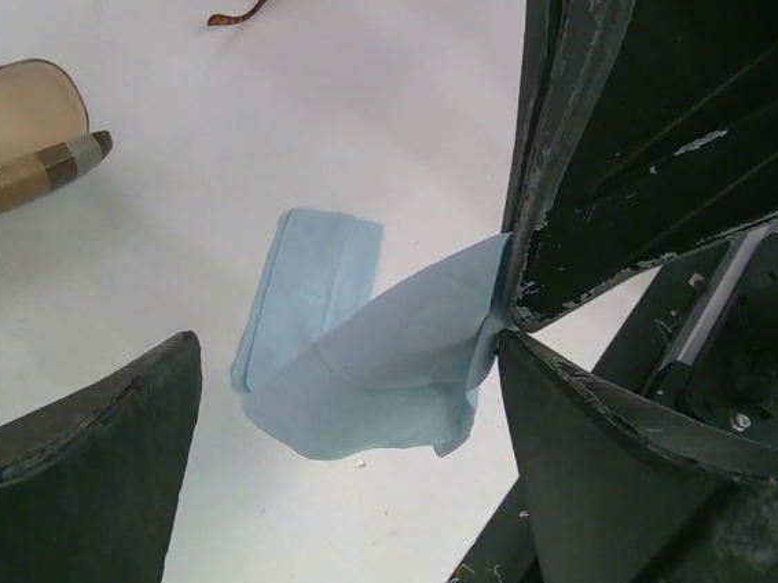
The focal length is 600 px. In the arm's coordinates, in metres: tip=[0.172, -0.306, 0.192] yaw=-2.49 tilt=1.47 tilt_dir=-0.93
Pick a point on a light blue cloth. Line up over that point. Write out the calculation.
Light blue cloth: pixel (375, 387)
Where the gripper would land: (283, 509)
Gap right in the picture ≈ 0.014 m
Gap up in the picture ≈ 0.003 m
Picture right, in the arm's axes = (cos(yaw), sin(yaw)) = (cos(-2.49), sin(-2.49)) = (-0.795, -0.606)
Picture up, in the arm's axes = (-sin(yaw), cos(yaw)) = (0.606, -0.795)
Move = gap right · picture right + gap up · picture up = 0.014 · (-0.795, -0.606) + 0.003 · (0.606, -0.795) = (-0.009, -0.011) m
New position = tip + move = (0.172, -0.306) + (-0.009, -0.011) = (0.163, -0.317) m
Length of the move = √((-0.009)² + (-0.011)²) = 0.014 m
Lined up before the move (within 0.02 m)? 0.014 < 0.02, so yes
